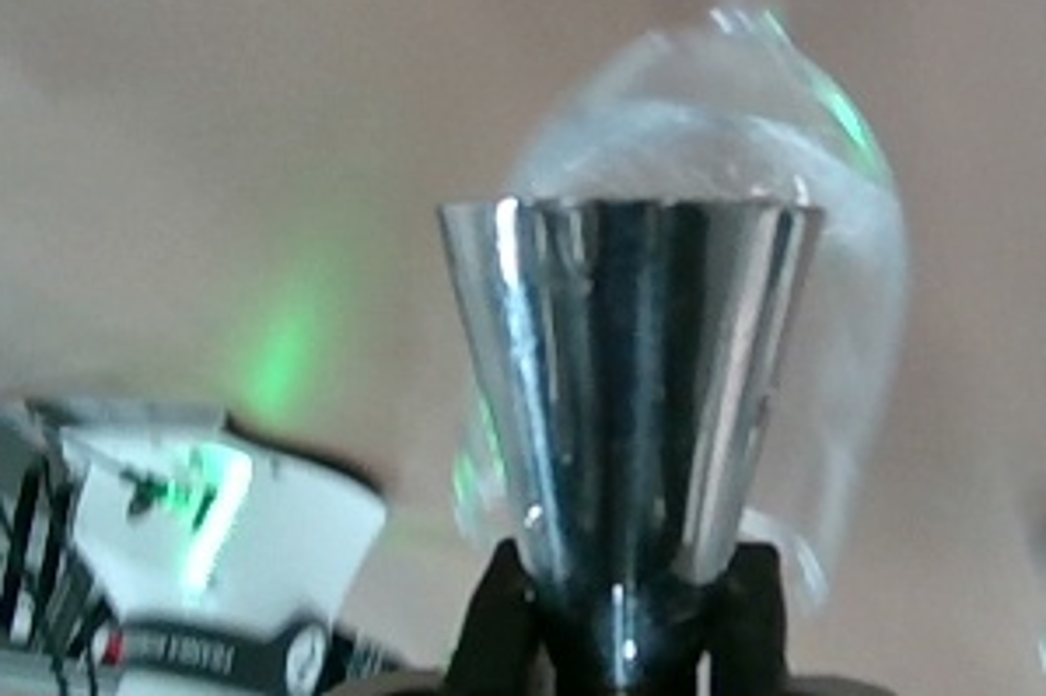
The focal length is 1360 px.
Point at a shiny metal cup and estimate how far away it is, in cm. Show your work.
Pixel: (624, 320)
Edge pixels: (617, 687), (630, 204)
Size in pixels = sqrt((630 - 617)**2 + (687 - 204)**2) = 483 px
Actual size ~ 4.8 cm
Depth = focal length * actual size / size in pixels = 1360 * 4.8 / 483 = 13.5 cm
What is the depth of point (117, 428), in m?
0.86
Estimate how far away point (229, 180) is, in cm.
56.6
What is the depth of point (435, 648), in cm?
134.0
